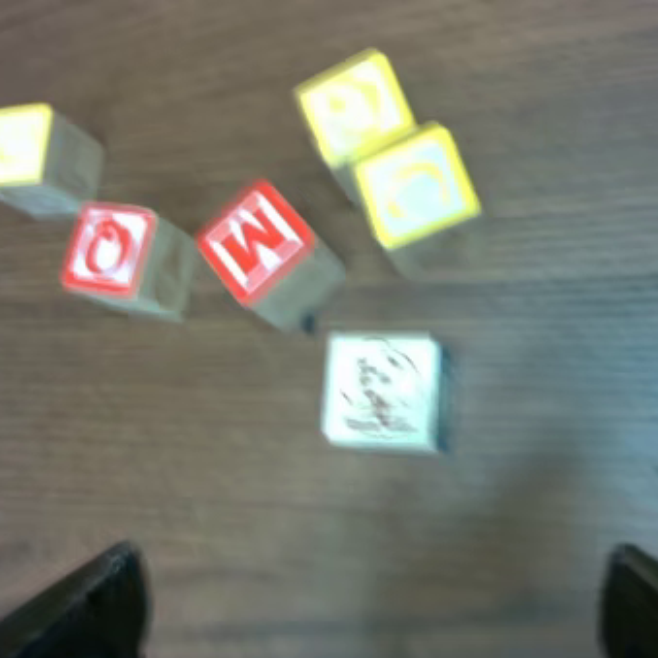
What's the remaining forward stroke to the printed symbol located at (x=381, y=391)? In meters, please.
0.078 meters.
